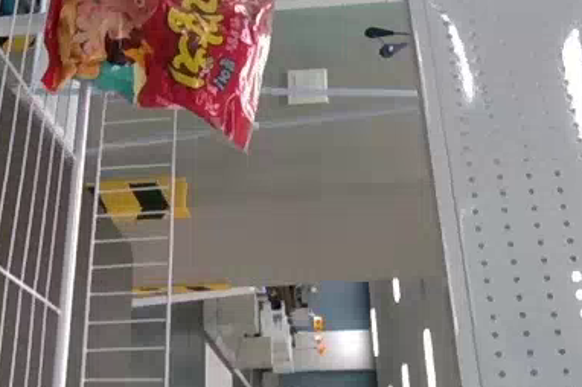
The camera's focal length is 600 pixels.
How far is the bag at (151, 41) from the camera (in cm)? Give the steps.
True size ≈ 20.3 cm
Edge pixels: (49, 10), (262, 75)
Size in the image = √((262 - 49)² + (75 - 10)²) = 223 px
Distance from the camera = focal length × true size / size in the image = 600 × 20.3 / 223 = 54.6 cm
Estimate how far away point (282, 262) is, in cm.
218.3
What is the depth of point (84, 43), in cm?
53.2
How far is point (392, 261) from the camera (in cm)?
217.5
